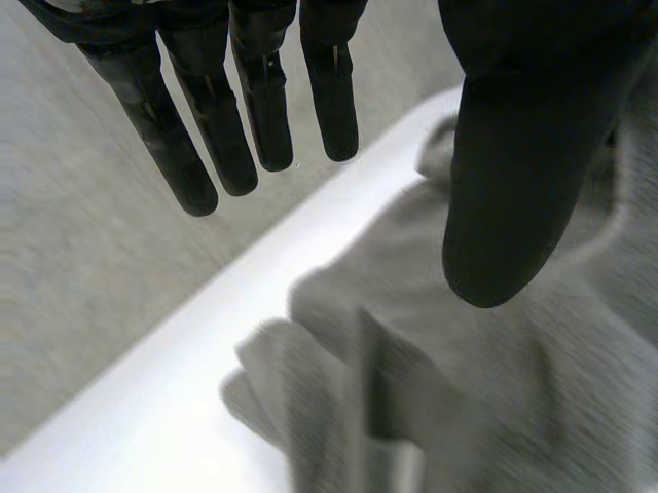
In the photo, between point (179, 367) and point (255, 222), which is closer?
point (179, 367)

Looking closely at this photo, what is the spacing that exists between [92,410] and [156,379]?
0.418 ft

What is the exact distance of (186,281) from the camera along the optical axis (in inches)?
28.85

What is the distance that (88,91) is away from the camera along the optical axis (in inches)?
25.19

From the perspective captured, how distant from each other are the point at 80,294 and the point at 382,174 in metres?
0.533

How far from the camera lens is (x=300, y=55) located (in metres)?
0.835

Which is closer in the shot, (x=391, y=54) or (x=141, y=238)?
(x=141, y=238)

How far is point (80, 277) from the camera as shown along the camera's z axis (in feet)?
2.113

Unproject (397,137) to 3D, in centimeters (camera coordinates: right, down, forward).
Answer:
(14.5, -24.3, 86.7)

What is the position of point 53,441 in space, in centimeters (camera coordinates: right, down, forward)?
(-37.8, 26.2, 54.8)

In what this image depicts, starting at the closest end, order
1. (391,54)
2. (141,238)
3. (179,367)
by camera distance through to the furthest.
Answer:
(179,367), (141,238), (391,54)

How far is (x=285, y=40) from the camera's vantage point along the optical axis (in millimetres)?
816

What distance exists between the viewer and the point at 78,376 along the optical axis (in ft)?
2.123

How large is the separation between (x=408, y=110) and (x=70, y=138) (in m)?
0.728

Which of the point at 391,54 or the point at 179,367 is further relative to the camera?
the point at 391,54

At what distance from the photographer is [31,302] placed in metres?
0.611

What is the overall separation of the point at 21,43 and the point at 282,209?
483 millimetres

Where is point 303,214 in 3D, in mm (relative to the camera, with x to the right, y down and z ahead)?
(-50, -68, 771)

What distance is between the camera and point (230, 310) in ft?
1.876

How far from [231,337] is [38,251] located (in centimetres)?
36.1

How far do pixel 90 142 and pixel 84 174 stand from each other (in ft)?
0.173

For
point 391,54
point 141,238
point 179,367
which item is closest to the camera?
point 179,367

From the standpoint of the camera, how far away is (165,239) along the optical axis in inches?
27.94
